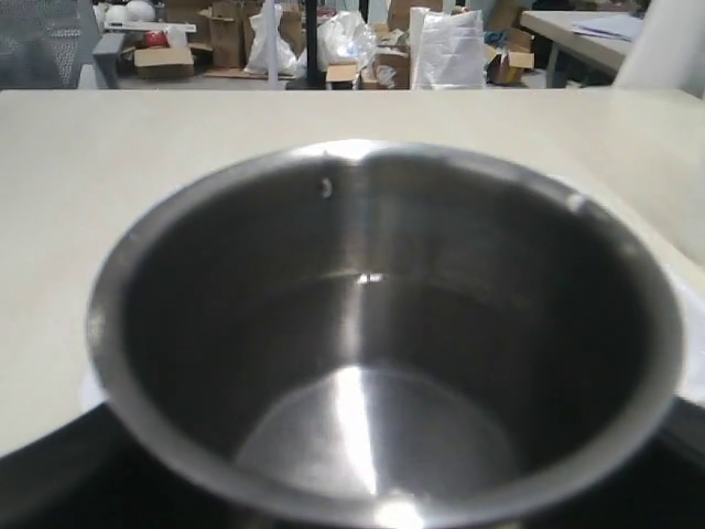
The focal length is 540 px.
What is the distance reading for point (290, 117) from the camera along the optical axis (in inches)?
19.35

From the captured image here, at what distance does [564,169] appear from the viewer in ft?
1.36

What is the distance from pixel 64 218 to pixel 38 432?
0.16 m

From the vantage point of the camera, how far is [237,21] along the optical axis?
10.859 ft

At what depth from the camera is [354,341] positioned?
13.1cm

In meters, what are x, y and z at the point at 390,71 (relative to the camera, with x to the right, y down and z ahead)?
(0.208, -0.916, 2.911)

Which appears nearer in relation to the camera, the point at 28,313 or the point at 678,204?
the point at 28,313

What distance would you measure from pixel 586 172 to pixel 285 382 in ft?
1.17

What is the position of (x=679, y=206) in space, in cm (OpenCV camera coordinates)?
(22.1, -2.4, 36.9)

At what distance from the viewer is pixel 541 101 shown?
0.55 meters

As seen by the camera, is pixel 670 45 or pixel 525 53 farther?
pixel 525 53

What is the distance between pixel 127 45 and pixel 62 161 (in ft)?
10.66

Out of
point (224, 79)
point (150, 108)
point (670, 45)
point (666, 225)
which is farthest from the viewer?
point (224, 79)

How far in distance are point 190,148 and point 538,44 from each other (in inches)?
153.51

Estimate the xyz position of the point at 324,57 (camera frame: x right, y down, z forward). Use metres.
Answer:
(-0.151, -1.026, 3.031)

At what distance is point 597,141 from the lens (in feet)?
1.53

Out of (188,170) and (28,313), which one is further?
(188,170)

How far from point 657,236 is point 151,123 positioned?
39.2 cm

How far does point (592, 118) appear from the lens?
0.52 m

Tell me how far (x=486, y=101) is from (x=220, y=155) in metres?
0.28

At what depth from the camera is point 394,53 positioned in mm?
2869

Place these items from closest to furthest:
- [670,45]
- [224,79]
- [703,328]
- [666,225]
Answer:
[703,328]
[666,225]
[670,45]
[224,79]

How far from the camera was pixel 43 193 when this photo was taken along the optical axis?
1.152ft
